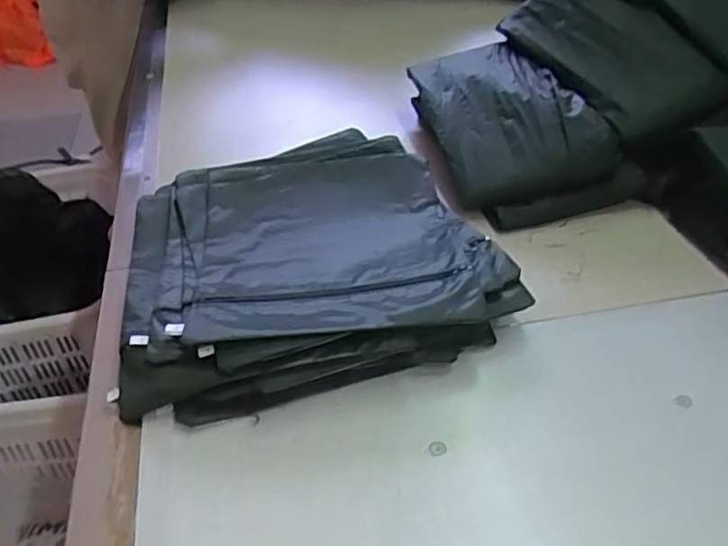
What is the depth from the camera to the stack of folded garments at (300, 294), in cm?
69.9
